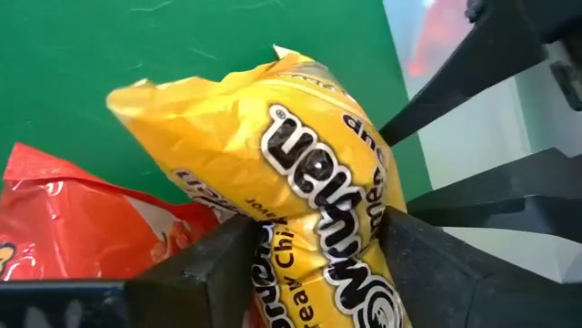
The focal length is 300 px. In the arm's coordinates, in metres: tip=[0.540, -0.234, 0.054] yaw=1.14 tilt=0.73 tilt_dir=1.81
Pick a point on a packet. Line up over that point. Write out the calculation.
Packet: at (264, 140)
Where the gripper would land: (320, 218)
Offset right in the image ≈ -0.033 m
Offset up in the image ≈ 0.024 m
Image right, in the arm's axes = (cos(yaw), sin(yaw)) = (cos(1.14), sin(1.14)) = (0.418, 0.909)
Image up, in the arm's axes = (-sin(yaw), cos(yaw)) = (-0.909, 0.418)
Move = offset right × image right + offset up × image up = -0.033 × (0.418, 0.909) + 0.024 × (-0.909, 0.418) = (-0.036, -0.020) m
New position = tip + move = (0.540, -0.234) + (-0.036, -0.020) = (0.504, -0.254) m
Length of the move = √((-0.036)² + (-0.020)²) = 0.041 m
Lined up already (within 0.02 m)? 0.041 ≥ 0.02, so no
